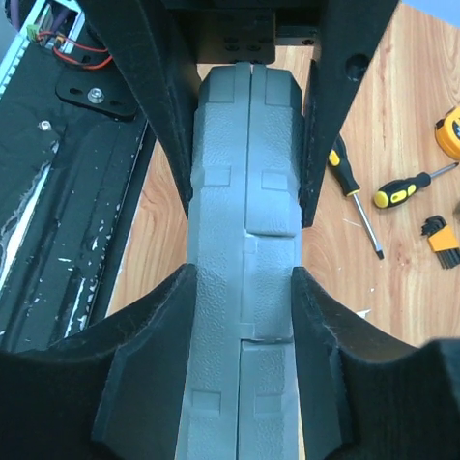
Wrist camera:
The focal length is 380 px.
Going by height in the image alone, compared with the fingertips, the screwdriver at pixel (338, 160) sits higher.
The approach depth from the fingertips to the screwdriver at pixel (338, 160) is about 0.223 m.
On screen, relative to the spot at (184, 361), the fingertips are higher.
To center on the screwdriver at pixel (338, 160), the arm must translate right.
